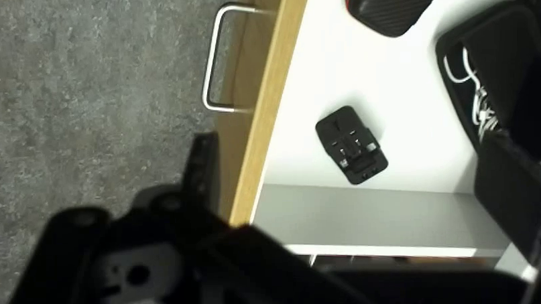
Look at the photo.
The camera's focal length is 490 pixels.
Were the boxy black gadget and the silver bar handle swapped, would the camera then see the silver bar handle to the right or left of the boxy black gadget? Right.
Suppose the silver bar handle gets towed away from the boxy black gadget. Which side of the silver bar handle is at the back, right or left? Right.
